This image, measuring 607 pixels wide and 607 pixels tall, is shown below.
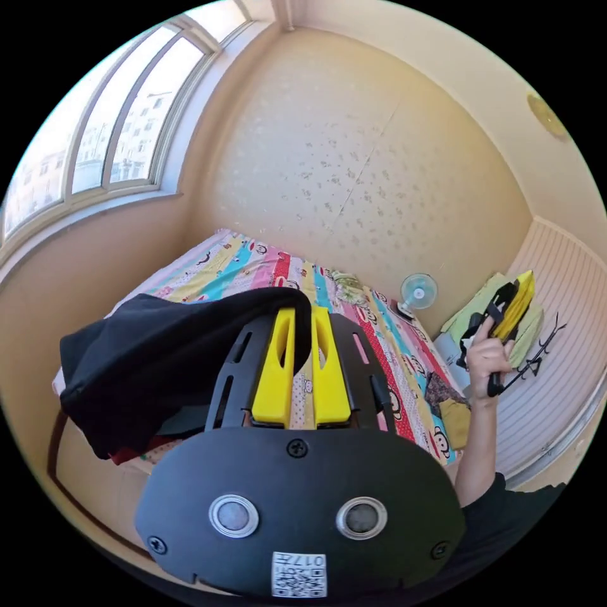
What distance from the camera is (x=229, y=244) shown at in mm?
1487

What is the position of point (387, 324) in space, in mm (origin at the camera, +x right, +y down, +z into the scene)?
(737, 128, 1491)

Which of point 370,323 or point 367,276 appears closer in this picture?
point 370,323

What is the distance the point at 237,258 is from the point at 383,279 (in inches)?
60.93

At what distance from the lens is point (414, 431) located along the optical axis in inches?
27.75

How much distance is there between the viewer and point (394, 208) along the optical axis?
149.2 centimetres

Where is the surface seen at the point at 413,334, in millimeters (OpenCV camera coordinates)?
(1047, 231, 1541)

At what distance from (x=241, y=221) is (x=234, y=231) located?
0.443ft

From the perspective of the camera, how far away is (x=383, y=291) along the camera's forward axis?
78.31 inches

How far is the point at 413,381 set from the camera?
1.015m

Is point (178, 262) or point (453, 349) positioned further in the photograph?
point (453, 349)

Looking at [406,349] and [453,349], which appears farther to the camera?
[453,349]

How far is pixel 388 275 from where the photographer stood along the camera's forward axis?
1881mm

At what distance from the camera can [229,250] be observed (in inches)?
55.58

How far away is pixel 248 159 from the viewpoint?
4.295 ft

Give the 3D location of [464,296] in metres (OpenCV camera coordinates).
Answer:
(2.189, -0.191, 1.874)

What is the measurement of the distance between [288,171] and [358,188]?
2.230ft

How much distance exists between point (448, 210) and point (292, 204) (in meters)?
1.693

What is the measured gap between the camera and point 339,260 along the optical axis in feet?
6.067

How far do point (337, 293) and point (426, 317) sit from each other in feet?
4.914

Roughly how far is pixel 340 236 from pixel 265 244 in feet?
2.573
